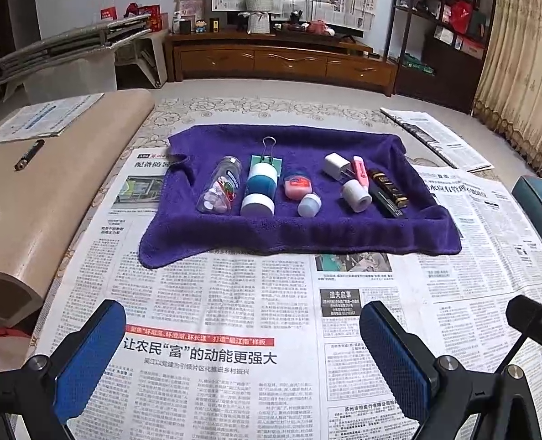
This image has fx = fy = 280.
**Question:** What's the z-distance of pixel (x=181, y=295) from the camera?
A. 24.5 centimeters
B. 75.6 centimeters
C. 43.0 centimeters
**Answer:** A

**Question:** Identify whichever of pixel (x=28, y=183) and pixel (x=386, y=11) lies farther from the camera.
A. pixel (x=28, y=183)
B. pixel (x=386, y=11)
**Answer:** B

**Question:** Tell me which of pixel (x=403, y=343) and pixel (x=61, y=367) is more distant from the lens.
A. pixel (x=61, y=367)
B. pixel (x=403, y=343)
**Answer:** B

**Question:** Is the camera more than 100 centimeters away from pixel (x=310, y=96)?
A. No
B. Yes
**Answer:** B

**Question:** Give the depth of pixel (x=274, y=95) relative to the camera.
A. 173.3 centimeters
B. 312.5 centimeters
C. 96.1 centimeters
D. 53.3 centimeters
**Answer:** A

